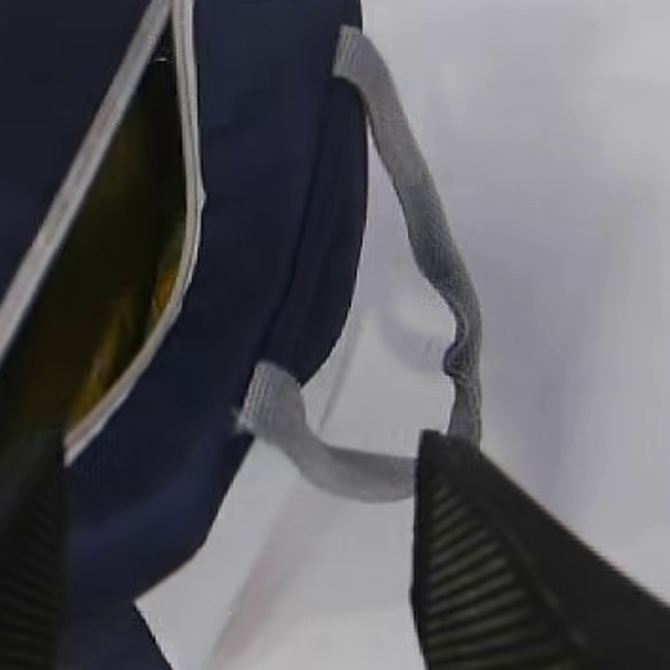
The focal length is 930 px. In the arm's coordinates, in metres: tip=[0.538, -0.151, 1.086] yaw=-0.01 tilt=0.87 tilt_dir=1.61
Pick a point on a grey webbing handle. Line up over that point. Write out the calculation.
Grey webbing handle: pixel (274, 412)
Spot straight below the gripper: (262, 664)
Error right in the picture: about 0.007 m
Error up in the picture: about 0.044 m
Picture right, in the arm's axes = (cos(yaw), sin(yaw)) = (cos(-0.01), sin(-0.01)) = (1.000, -0.010)
Picture up, in the arm's axes = (-sin(yaw), cos(yaw)) = (0.010, 1.000)
Move = error right * picture right + error up * picture up = 0.007 * (1.000, -0.010) + 0.044 * (0.010, 1.000) = (0.007, 0.044) m
Target = tip + move = (0.538, -0.151) + (0.007, 0.044) = (0.545, -0.107) m
Length of the move = sqrt(0.007^2 + 0.044^2) = 0.045 m
Lined up already (within 0.02 m)? 0.045 >= 0.02, so no
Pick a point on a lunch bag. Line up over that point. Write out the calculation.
Lunch bag: pixel (204, 196)
Spot straight below the gripper: (262, 664)
Error right in the picture: about -0.011 m
Error up in the picture: about 0.106 m
Picture right, in the arm's axes = (cos(yaw), sin(yaw)) = (cos(-0.01), sin(-0.01)) = (1.000, -0.010)
Picture up, in the arm's axes = (-sin(yaw), cos(yaw)) = (0.010, 1.000)
Move = error right * picture right + error up * picture up = -0.011 * (1.000, -0.010) + 0.106 * (0.010, 1.000) = (-0.010, 0.106) m
Target = tip + move = (0.538, -0.151) + (-0.010, 0.106) = (0.528, -0.045) m
Length of the move = sqrt((-0.010)^2 + 0.106^2) = 0.106 m
Lined up already (within 0.02 m)? 0.106 >= 0.02, so no
